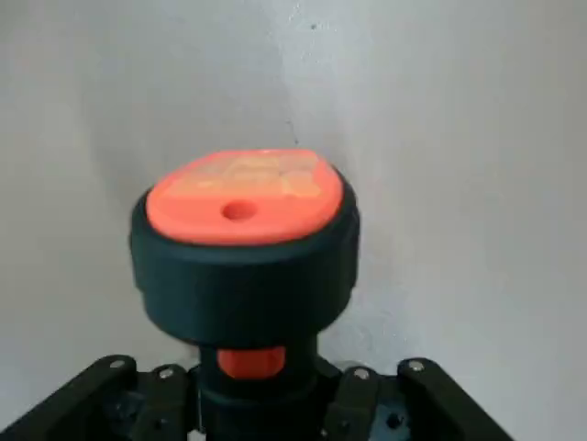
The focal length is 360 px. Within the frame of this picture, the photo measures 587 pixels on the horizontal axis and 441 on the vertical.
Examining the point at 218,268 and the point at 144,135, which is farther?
the point at 144,135

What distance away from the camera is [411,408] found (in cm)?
9.8

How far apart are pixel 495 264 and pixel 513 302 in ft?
0.083

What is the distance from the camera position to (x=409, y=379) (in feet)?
0.339

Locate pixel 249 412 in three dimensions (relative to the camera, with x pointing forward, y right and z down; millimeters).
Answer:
(93, -12, 49)

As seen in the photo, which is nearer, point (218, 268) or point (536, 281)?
point (218, 268)

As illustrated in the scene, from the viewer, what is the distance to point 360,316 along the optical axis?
7.93 inches

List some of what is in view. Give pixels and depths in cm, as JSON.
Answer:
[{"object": "scanner", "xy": [243, 249], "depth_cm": 7.2}]

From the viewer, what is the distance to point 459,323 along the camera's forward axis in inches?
7.88

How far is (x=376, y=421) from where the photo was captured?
0.079 m

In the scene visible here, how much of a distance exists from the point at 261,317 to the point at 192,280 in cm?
1.6

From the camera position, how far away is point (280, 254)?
72 millimetres

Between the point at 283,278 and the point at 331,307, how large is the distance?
16 millimetres

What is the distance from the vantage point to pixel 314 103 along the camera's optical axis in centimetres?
18.3

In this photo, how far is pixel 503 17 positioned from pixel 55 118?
0.774 feet

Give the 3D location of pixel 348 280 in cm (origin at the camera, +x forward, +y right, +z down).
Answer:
(8.5, 1.3, 1.3)

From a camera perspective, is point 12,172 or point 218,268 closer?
point 218,268

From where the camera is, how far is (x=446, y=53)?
0.177 meters
